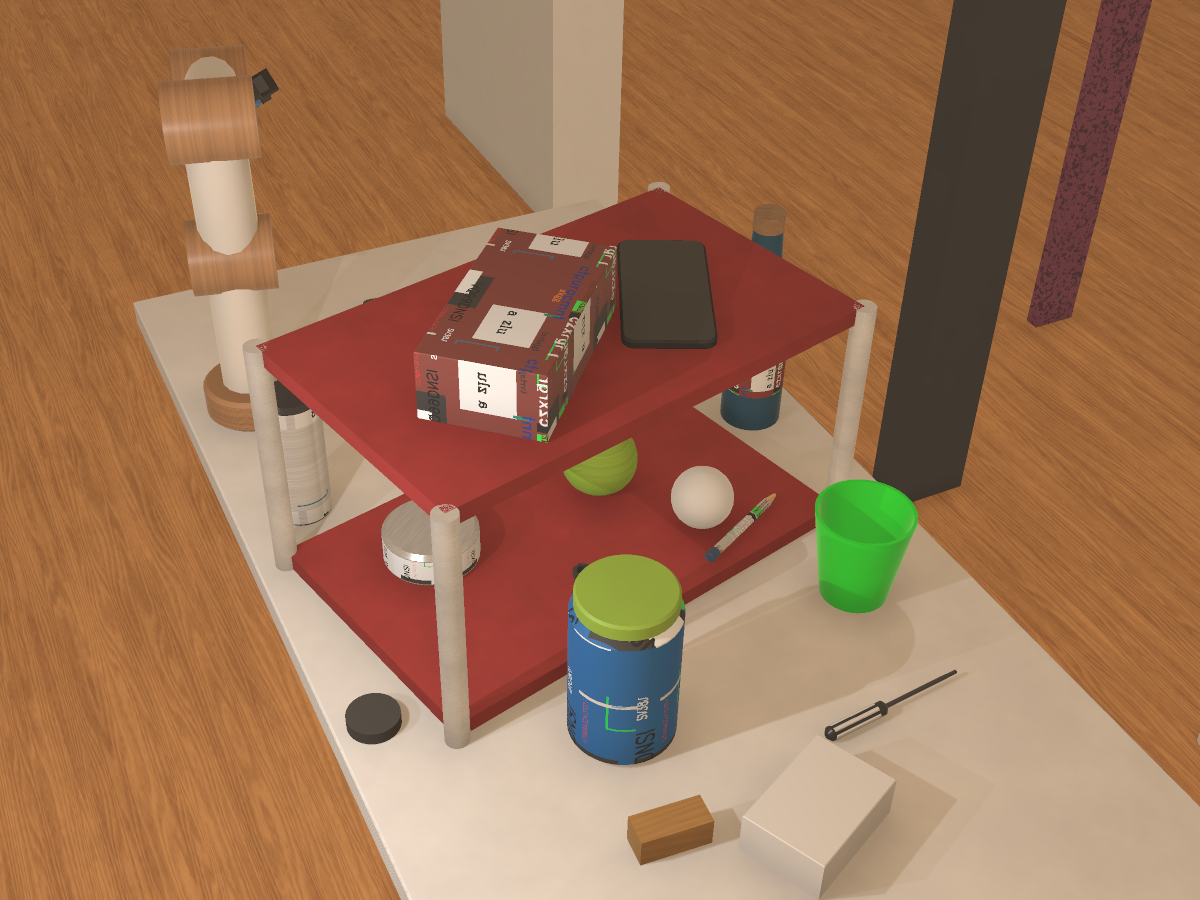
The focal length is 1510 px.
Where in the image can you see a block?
(670, 829)

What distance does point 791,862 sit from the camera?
107.3 cm

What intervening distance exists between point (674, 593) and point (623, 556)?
0.177 ft

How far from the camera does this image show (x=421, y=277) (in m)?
1.72

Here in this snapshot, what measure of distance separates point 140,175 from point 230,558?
1476 millimetres

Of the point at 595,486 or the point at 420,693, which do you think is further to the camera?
the point at 595,486

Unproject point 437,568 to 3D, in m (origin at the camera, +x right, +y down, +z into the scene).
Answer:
(-0.115, 0.083, 1.061)

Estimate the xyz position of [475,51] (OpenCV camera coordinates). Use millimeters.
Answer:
(-305, -977, 3693)

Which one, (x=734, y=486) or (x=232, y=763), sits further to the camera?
(x=232, y=763)

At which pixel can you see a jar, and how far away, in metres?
(624, 659), 1.088 metres

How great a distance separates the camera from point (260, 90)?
1.78 metres

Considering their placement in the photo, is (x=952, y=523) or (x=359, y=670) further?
(x=952, y=523)

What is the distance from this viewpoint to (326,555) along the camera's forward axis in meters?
1.33

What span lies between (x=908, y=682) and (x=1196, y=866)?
0.26m

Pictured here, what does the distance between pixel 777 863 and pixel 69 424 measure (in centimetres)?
221.2

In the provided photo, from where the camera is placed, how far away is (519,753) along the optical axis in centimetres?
117.5

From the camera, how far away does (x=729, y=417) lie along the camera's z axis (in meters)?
1.51

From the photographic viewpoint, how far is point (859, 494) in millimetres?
1311

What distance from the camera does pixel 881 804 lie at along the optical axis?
110.7cm
